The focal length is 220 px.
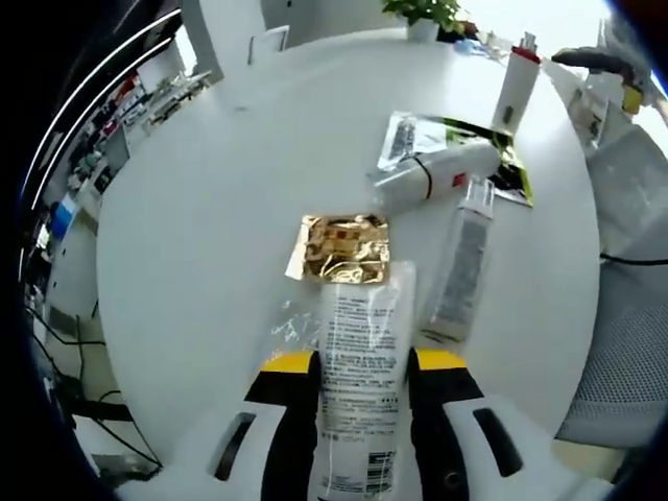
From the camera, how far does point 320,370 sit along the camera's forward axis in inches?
4.01

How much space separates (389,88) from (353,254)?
0.311 m

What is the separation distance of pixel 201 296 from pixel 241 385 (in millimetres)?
81

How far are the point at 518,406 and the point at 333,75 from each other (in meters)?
0.550

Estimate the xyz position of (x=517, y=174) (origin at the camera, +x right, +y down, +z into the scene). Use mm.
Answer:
(172, -88, 177)

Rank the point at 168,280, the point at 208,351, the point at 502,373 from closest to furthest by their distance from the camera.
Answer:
the point at 502,373, the point at 208,351, the point at 168,280

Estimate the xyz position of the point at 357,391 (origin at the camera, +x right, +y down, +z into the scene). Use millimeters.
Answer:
(1, 65, 93)

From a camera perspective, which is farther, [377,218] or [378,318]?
[377,218]

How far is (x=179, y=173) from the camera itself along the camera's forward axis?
24.3 cm

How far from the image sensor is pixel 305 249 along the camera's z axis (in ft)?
0.491

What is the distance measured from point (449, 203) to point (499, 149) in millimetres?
121

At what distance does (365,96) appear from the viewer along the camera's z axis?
0.267m

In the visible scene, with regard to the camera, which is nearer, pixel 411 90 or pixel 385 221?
pixel 385 221

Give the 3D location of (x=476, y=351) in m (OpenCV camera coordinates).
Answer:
(0.078, 0.060, 0.118)

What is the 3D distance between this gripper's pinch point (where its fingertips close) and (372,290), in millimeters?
34

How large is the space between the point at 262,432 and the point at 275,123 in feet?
1.083

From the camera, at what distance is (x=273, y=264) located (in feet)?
0.518

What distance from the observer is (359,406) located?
90mm

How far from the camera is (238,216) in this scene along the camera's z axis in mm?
183

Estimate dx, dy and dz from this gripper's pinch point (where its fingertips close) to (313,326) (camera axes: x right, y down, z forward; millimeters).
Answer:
(-25, -6, 11)

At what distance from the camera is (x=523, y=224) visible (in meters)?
0.154

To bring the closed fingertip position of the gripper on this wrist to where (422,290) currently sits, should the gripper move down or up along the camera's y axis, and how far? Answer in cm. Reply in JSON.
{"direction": "up", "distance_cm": 2.9}

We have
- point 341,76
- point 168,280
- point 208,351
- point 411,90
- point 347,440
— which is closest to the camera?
point 347,440

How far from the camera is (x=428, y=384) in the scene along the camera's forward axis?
69mm

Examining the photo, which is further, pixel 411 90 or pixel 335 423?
pixel 411 90

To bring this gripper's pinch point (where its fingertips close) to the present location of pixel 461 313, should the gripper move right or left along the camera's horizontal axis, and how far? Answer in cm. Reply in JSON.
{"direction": "right", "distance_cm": 5.9}

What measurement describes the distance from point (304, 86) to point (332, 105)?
0.140 meters
